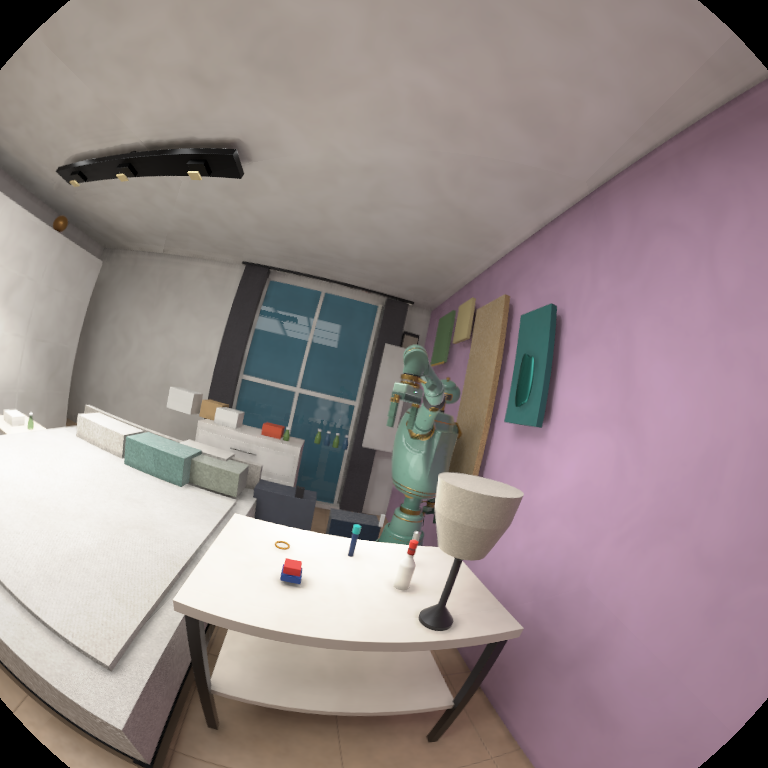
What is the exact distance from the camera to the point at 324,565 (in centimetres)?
85.4

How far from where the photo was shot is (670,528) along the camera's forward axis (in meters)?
0.51

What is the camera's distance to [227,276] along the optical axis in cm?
321.4

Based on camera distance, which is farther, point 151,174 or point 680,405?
point 151,174

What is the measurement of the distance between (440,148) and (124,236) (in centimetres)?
392.7

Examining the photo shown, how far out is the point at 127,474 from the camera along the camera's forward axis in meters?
1.34

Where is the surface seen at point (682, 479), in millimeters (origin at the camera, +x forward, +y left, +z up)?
(529, -875, -280)

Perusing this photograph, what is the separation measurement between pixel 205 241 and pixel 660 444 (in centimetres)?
390.6

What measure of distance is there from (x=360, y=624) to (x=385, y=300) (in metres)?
3.40

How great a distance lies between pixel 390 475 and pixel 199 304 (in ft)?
10.46

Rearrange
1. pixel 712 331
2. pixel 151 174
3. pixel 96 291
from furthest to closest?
pixel 96 291
pixel 151 174
pixel 712 331

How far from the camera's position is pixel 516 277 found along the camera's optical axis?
5.856ft

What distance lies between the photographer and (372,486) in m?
3.47

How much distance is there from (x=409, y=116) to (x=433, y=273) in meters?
1.69

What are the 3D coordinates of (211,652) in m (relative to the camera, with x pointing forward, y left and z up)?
(0.828, 0.812, -1.264)

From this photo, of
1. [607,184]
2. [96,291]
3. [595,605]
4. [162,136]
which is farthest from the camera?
[96,291]

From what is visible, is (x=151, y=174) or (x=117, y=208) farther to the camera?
(x=117, y=208)

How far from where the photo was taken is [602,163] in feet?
2.81

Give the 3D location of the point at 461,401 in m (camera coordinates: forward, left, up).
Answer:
(2.055, -0.545, -0.123)

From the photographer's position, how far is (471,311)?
7.410 ft

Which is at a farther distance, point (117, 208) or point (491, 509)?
point (117, 208)

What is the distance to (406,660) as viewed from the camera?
85.0 centimetres

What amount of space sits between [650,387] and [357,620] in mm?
1150
